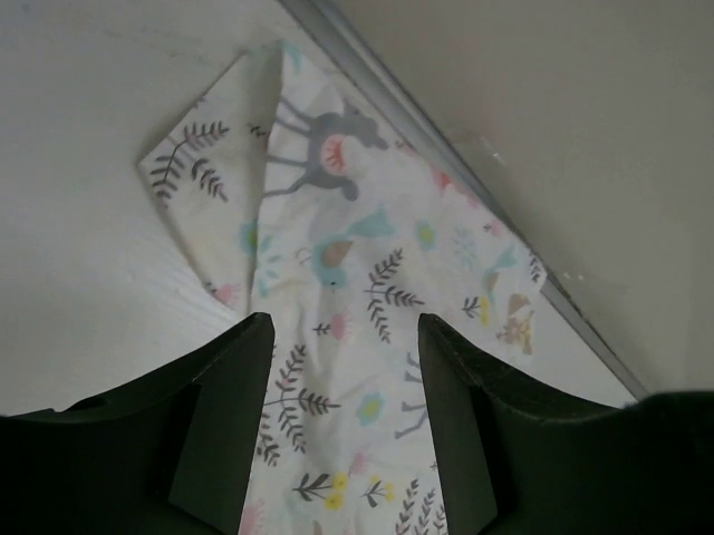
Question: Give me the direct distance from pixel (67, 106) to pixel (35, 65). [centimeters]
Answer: around 2.2 centimeters

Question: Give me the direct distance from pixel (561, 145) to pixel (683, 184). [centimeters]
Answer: around 9.4 centimeters

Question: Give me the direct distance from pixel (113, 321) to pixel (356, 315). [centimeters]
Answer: around 16.4 centimeters

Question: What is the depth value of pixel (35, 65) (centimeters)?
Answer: around 21.4 centimeters

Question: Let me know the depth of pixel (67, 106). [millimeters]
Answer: around 222 millimeters

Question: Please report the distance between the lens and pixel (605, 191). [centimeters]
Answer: around 37.4 centimeters

